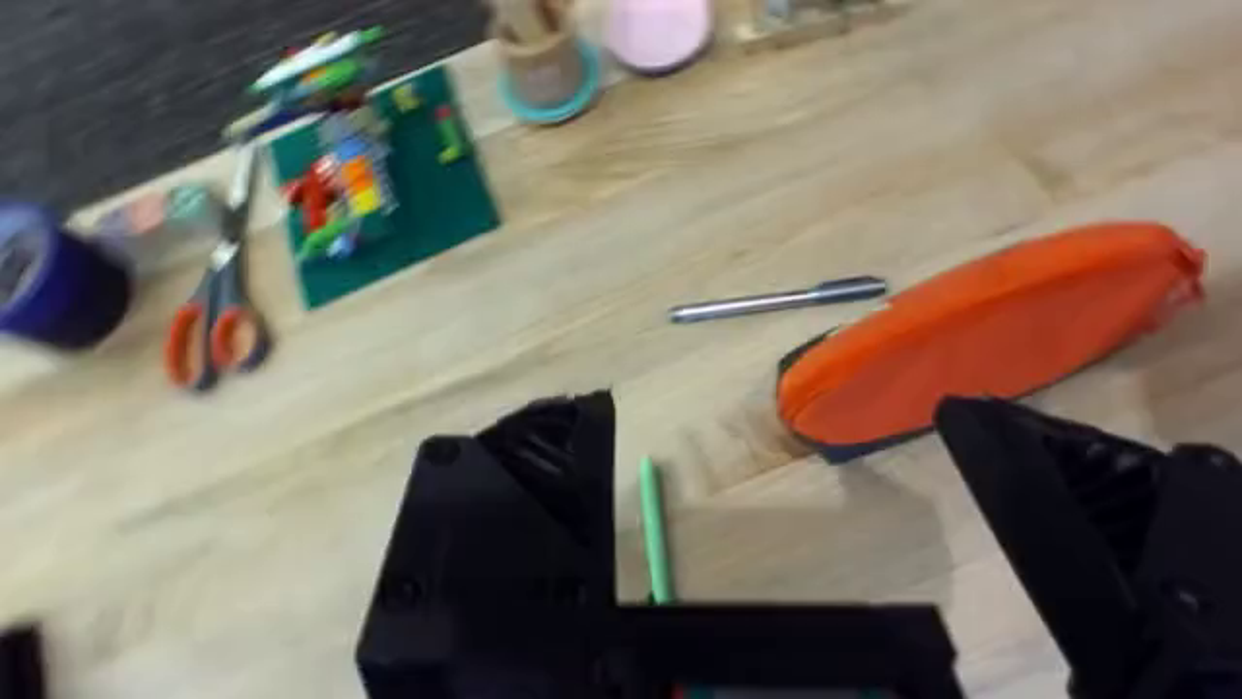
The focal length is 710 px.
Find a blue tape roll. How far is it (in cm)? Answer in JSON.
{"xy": [39, 282], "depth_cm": 49.7}
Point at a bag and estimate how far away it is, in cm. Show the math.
Position in the image: (990, 340)
Edges: (778, 415), (1194, 249)
Size in the image = √((1194 − 778)² + (415 − 249)²) = 448 px
True size ≈ 23.3 cm
Depth = focal length × true size / size in the image = 710 × 23.3 / 448 = 36.9 cm
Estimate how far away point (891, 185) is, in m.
0.490
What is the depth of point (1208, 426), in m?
0.415
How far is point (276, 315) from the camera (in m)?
0.539
